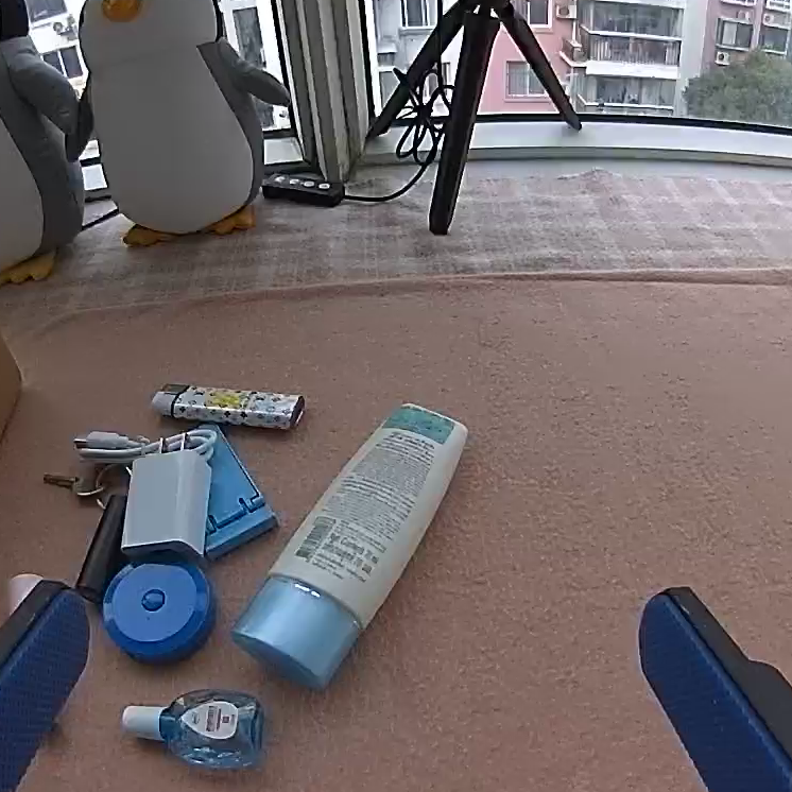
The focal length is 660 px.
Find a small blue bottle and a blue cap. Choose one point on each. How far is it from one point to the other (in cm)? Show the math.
Small blue bottle: pixel (207, 727), depth ≈ 21.3 cm
Blue cap: pixel (295, 632), depth ≈ 22.7 cm
Gap across the image ≈ 4.7 cm
Depth gap = 22.7 - 21.3 = 1.4 cm
Straight-line distance = √(gap across the image² + depth gap²) = √(4.7² + 1.4²) = 4.9 cm
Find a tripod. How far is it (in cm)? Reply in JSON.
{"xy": [484, 9], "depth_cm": 39.2}
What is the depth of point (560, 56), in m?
0.499
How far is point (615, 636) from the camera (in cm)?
23.9
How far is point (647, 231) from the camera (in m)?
0.442
